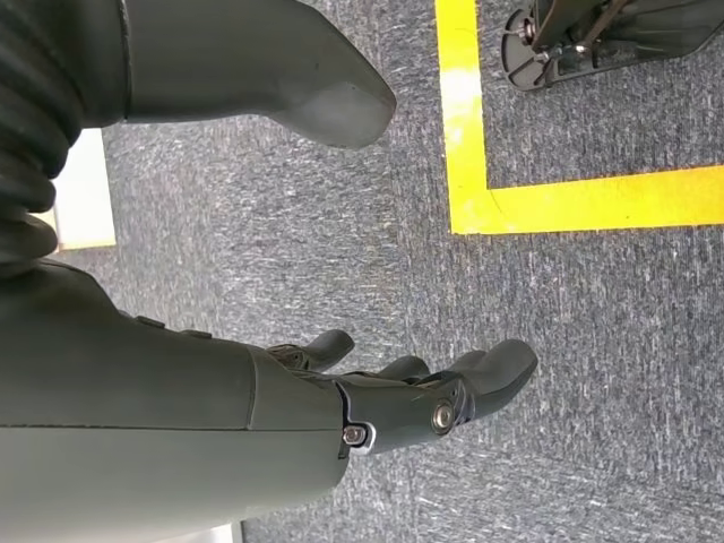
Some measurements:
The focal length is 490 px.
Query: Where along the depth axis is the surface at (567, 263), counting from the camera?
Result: Approx. 607 millimetres
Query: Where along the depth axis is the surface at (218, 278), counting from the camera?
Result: Approx. 1135 millimetres
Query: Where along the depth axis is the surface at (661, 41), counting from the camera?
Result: Approx. 486 millimetres
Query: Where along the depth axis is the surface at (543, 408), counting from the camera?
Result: Approx. 656 millimetres
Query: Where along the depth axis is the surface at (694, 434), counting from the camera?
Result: Approx. 536 millimetres
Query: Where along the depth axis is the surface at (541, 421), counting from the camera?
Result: Approx. 661 millimetres
